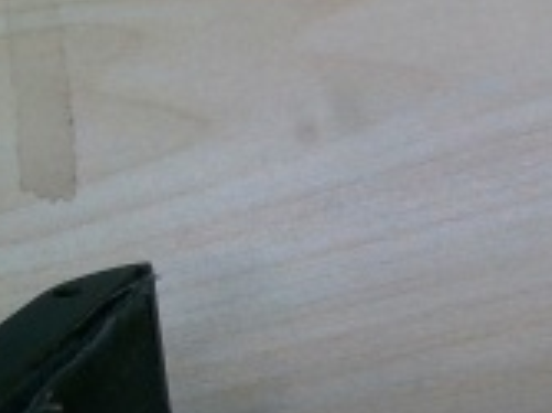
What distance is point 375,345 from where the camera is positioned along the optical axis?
0.114m

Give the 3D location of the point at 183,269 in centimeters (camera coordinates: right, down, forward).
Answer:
(-1.4, 1.0, 12.4)

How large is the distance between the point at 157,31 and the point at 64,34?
0.017m

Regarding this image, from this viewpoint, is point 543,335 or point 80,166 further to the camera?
point 80,166

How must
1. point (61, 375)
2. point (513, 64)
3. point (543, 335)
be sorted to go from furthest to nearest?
point (513, 64)
point (543, 335)
point (61, 375)

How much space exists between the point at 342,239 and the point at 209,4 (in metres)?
0.054

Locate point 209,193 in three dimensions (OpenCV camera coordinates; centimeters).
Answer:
(-1.0, -0.2, 12.9)

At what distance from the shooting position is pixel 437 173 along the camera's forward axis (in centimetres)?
12.3

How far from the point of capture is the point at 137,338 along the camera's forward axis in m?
0.088

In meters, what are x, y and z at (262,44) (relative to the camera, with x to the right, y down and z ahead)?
(-0.002, -0.030, 0.139)

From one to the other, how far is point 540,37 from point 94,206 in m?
0.085

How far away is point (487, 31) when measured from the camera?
133mm

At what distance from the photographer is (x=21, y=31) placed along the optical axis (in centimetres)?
14.8

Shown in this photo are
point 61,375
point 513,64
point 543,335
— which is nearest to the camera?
point 61,375

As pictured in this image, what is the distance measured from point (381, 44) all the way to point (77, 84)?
5.5cm

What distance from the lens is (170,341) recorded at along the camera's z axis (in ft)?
0.392

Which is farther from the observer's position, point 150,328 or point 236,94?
point 236,94

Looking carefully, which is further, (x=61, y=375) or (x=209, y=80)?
(x=209, y=80)

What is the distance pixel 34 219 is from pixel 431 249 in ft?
0.218

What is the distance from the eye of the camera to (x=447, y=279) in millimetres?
116

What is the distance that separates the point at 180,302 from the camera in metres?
0.122

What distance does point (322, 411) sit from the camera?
11.1cm
